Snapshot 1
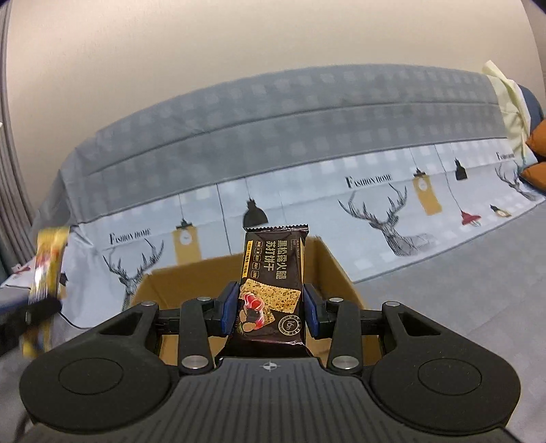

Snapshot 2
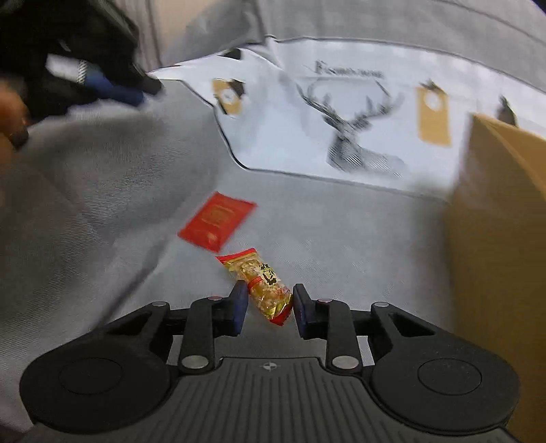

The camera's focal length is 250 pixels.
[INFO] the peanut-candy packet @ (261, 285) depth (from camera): 0.13 metres
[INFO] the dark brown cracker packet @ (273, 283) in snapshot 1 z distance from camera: 0.14 metres
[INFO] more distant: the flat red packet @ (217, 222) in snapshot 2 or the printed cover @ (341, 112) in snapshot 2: The printed cover
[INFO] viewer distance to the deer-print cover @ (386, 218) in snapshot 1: 0.56 metres
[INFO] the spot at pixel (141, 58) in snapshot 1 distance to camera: 0.60 metres
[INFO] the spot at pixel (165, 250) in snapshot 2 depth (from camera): 0.24 metres
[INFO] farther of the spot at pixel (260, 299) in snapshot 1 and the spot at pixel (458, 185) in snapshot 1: The spot at pixel (458, 185) in snapshot 1
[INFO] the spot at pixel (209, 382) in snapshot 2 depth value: 0.05 metres
